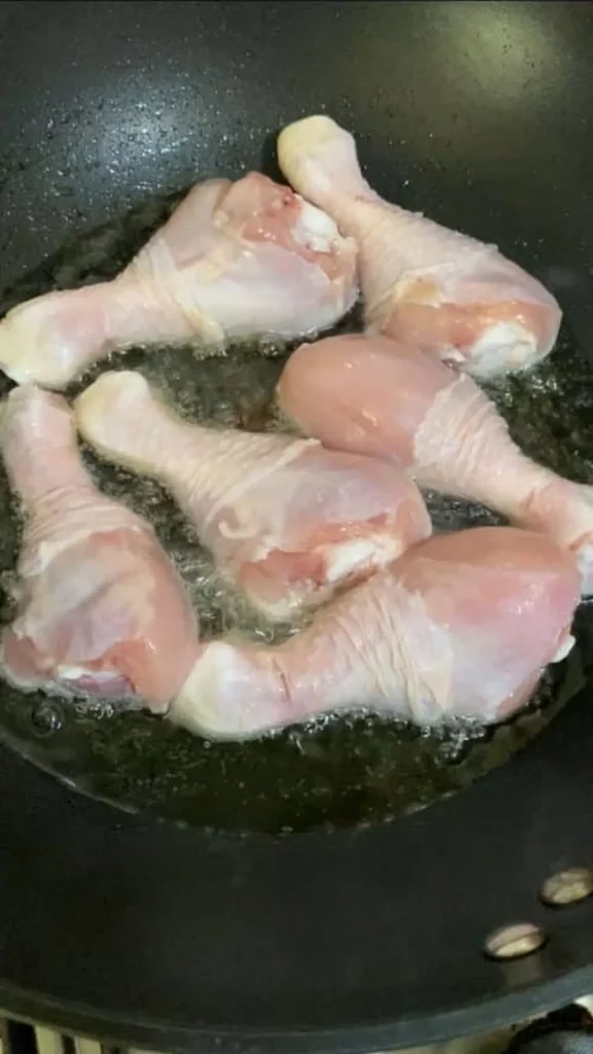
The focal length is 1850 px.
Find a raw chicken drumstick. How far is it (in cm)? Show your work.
Pixel: (405, 641)
Edge pixels: (170, 713), (576, 587)
Span in the image = sqrt((576 - 170)**2 + (713 - 587)**2) = 425 px
True span ~ 13.0 cm
Depth = focal length * true span / span in the image = 1850 * 13.0 / 425 = 56.6 cm
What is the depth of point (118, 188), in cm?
70.8
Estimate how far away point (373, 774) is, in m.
0.578
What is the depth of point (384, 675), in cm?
56.7
